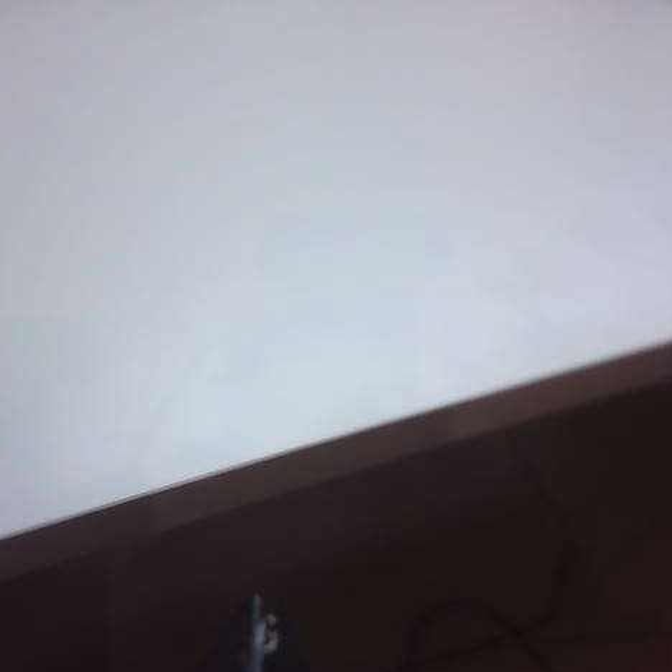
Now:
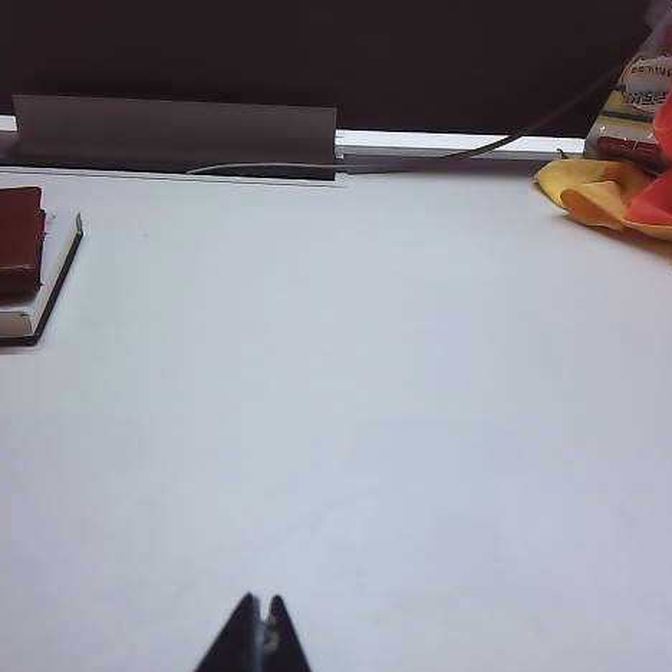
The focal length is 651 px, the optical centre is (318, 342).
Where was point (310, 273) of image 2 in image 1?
[98, 67]
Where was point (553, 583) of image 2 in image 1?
[390, 296]
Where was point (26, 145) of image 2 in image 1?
out of view
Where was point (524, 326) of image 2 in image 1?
[338, 60]
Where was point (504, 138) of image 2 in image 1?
out of view
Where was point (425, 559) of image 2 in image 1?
[265, 313]
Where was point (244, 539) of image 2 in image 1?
[78, 352]
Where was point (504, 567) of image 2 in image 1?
[342, 296]
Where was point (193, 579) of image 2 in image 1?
[31, 405]
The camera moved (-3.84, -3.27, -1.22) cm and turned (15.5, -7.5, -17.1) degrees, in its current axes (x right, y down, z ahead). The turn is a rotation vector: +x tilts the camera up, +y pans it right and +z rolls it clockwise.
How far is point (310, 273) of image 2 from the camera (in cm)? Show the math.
Match in image 1: (98, 67)
Lens distortion: small
Corrected for the turn = (98, 67) rotated by (-15.5, 7.5, 17.1) degrees = (258, 226)
Disparity in x = 258 - 310 = -52 px
Pixels from centre = 258 - 318 = -60 px
Depth = (focal length * move right - pixels from centre * move ahead) / disparity = (651 * (-3.84) - (-60) * (-1.22)) / (-52) = (-2499.84 - 73.2) / (-52) = -2573.04 / (-52) = 49.5 cm
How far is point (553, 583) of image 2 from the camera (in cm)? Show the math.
Match in image 1: (390, 296)
Lens distortion: small
Corrected for the turn = (390, 296) rotated by (-15.5, 7.5, 17.1) degrees = (464, 510)
Disparity in x = 464 - 553 = -89 px
Pixels from centre = 464 - 318 = 146 px
Depth = (focal length * move right - pixels from centre * move ahead) / disparity = (651 * (-3.84) - 146 * (-1.22)) / (-89) = (-2499.84 - (-178.12)) / (-89) = -2321.72 / (-89) = 26.1 cm
